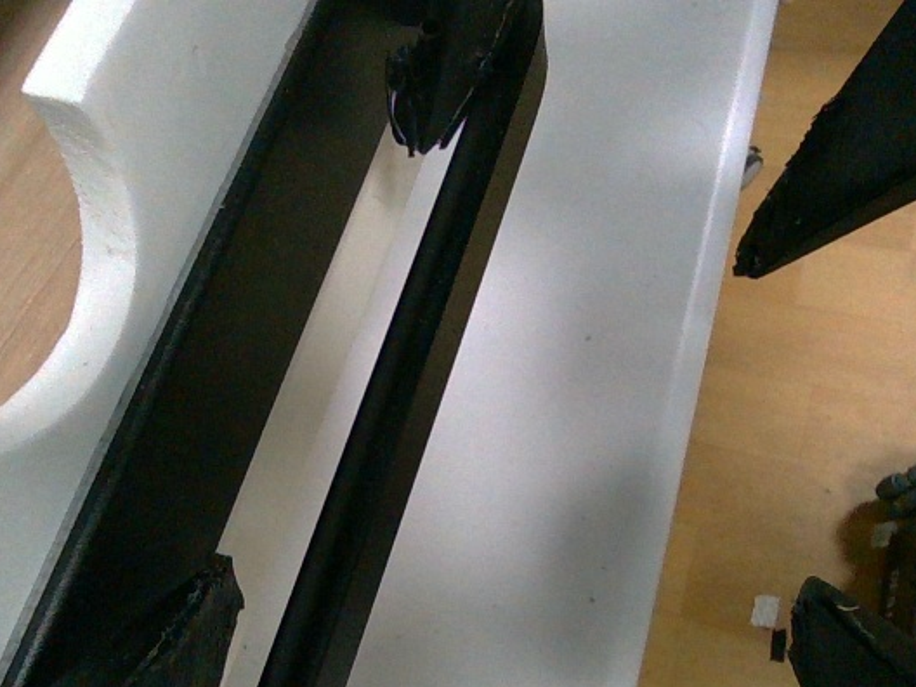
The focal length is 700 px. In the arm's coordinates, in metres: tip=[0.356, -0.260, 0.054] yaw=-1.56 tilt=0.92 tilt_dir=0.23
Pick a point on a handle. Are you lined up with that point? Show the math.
Handle: at (382, 453)
Spot straight below the gripper: (579, 641)
Error right in the image ≈ -0.016 m
Error up in the image ≈ 0.016 m
Image right, in the arm's axes = (cos(yaw), sin(yaw)) = (cos(-1.56), sin(-1.56)) = (0.011, -1.000)
Image up, in the arm's axes = (-sin(yaw), cos(yaw)) = (1.000, 0.011)
Move = error right × image right + error up × image up = -0.016 × (0.011, -1.000) + 0.016 × (1.000, 0.011) = (0.016, 0.016) m
New position = tip + move = (0.356, -0.260) + (0.016, 0.016) = (0.372, -0.244) m
Distance to move = √(0.016² + 0.016²) = 0.023 m
Lined up (within 0.02 m)? 0.023 ≥ 0.02, so no
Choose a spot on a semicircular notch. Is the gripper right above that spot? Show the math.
Semicircular notch: at (7, 295)
Spot straight below the gripper: (579, 641)
Error right in the image ≈ -0.143 m
Error up in the image ≈ 0.086 m
Image right, in the arm's axes = (cos(yaw), sin(yaw)) = (cos(-1.56), sin(-1.56)) = (0.011, -1.000)
Image up, in the arm's axes = (-sin(yaw), cos(yaw)) = (1.000, 0.011)
Move = error right × image right + error up × image up = -0.143 × (0.011, -1.000) + 0.086 × (1.000, 0.011) = (0.084, 0.144) m
New position = tip + move = (0.356, -0.260) + (0.084, 0.144) = (0.440, -0.116) m
Distance to move = √(0.084² + 0.144²) = 0.167 m
Lined up (within 0.02 m)? 0.167 ≥ 0.02, so no
